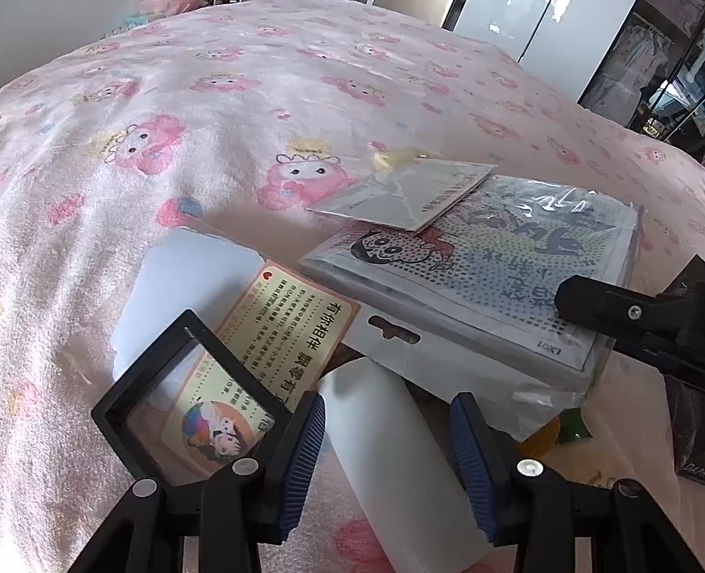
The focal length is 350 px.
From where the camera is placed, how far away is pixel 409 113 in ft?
1.335

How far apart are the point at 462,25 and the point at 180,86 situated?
1.831m

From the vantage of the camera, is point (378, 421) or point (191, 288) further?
point (191, 288)

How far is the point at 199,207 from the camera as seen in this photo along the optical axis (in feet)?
0.713

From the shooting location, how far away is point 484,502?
65mm

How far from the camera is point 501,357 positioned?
131 mm

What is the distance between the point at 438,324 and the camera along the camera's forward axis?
0.492ft

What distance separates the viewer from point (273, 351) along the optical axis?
157mm

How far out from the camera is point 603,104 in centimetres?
138.6

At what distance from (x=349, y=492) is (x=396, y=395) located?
0.050m

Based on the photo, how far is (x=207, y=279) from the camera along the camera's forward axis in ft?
0.571

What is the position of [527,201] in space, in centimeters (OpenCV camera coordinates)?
(11.7, -6.0, 21.1)

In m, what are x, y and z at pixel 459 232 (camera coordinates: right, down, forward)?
(0.062, -0.032, 0.196)

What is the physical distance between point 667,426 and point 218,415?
0.374m

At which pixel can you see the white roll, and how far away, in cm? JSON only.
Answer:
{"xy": [392, 453], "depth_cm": 12.6}

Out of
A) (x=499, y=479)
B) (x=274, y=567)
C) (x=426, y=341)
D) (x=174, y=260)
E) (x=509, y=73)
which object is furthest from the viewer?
(x=509, y=73)

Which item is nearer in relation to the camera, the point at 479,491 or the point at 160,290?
the point at 479,491

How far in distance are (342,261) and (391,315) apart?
46 mm
